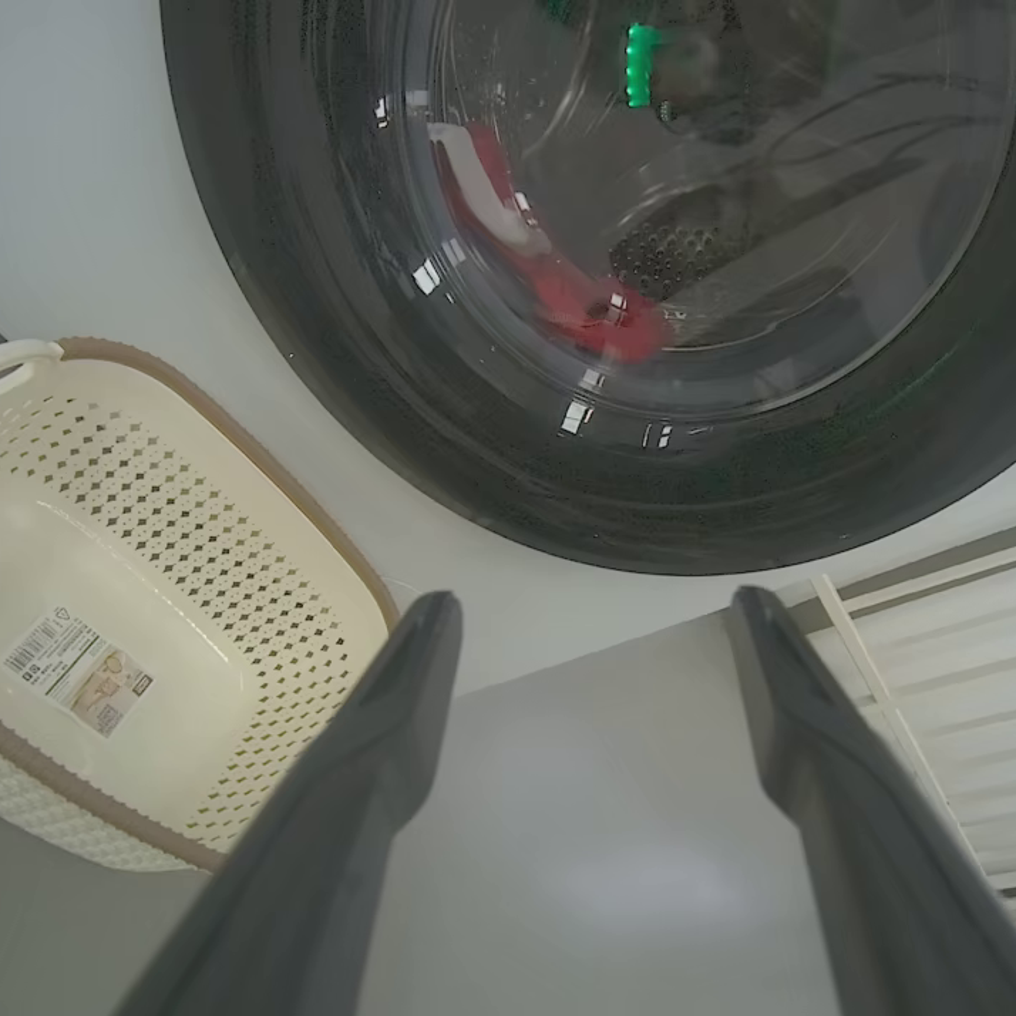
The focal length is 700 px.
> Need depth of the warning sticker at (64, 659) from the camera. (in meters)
The warning sticker at (64, 659) sits about 0.431 m away.
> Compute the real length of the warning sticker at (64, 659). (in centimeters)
About 8.0 cm.
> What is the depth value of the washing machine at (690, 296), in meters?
Depth: 0.455 m.
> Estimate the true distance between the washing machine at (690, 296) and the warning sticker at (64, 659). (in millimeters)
460 mm or so.
